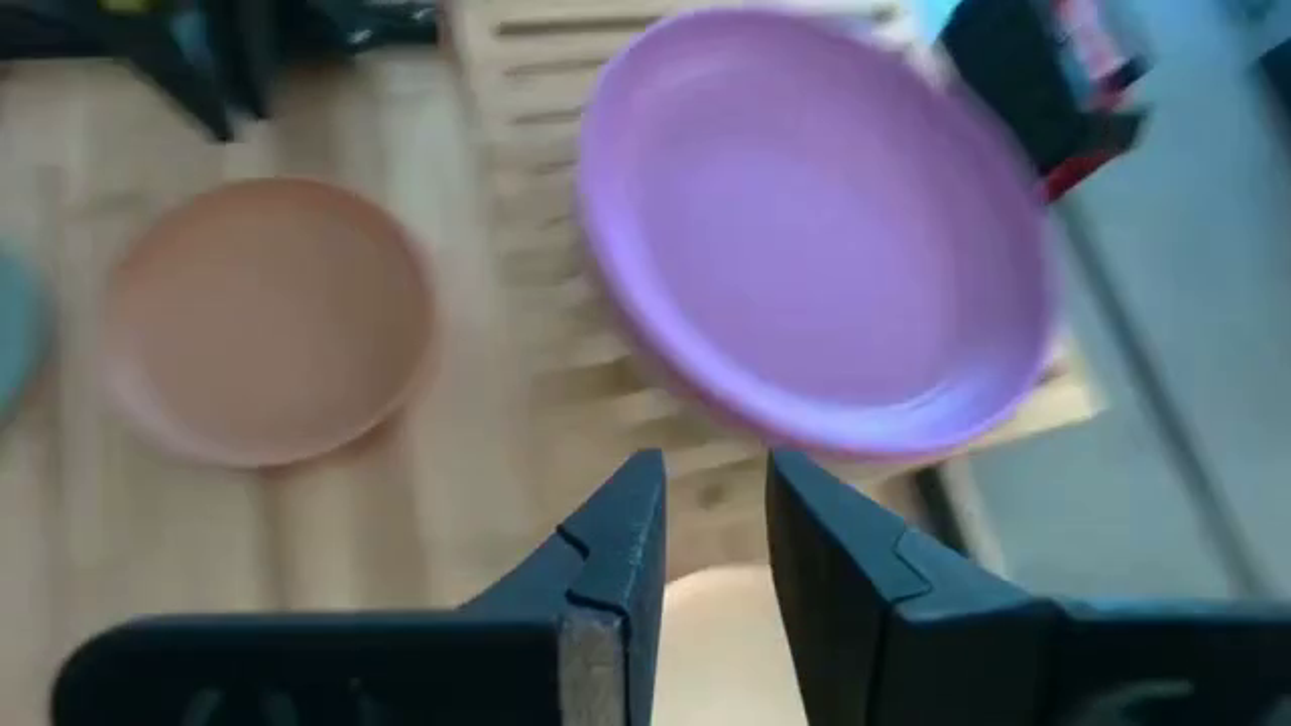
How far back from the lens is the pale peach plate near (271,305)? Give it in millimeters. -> 409 millimeters
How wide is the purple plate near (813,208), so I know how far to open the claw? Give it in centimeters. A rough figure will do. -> 19 centimeters
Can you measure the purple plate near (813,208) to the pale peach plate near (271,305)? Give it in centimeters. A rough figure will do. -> 34 centimeters
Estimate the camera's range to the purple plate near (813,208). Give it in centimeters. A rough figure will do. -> 27 centimeters
